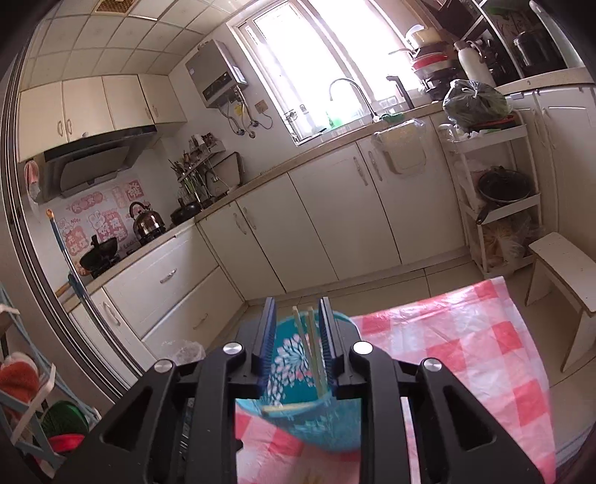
(1) Note to self: check how much farther the point at (227,128) is from the camera than the point at (297,361). (in metres) Tell me briefly.
Solution: By about 1.338 metres.
(2) Under 3 metres from the camera, the point at (195,189)? True or false?
Solution: True
(3) Where along the depth axis is the point at (356,426), counting from the camera, in metres? Tell me briefly.
Solution: 0.166 metres or so.
(4) quick q: the point at (456,261) under 2 metres from the cam? True or false?
Solution: True
(5) How far is the point at (153,360) from where the picture was taken, in metres? Tell me briefly.
Solution: Somewhere near 0.895 metres.
